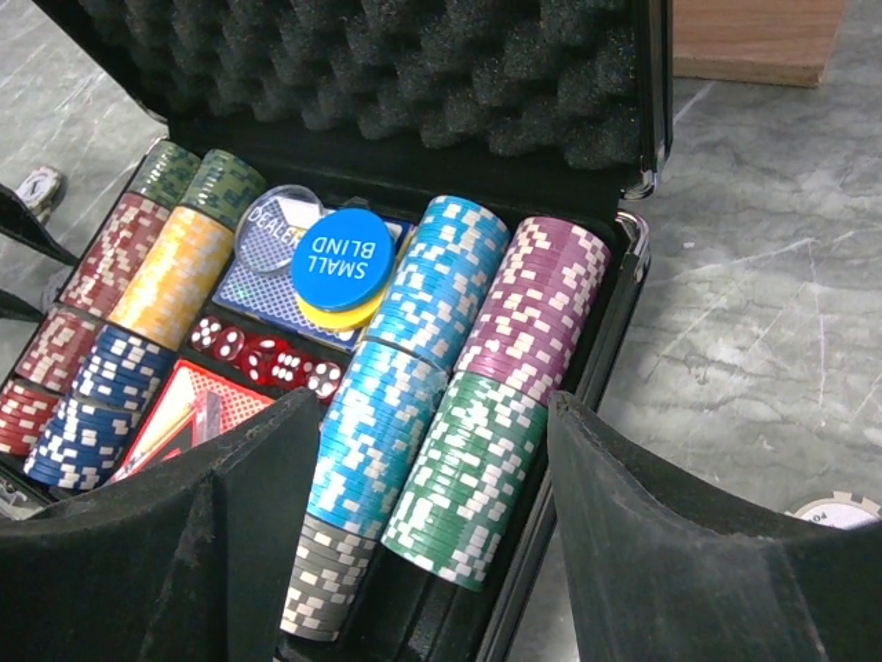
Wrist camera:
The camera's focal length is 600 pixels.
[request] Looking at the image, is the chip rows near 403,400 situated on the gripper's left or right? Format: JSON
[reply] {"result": "left"}
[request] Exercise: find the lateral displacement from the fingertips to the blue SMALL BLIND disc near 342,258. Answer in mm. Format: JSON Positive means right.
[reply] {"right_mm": -44}
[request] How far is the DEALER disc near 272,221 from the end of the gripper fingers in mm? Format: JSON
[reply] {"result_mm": 188}
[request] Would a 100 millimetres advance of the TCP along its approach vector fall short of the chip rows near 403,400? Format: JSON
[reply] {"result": false}
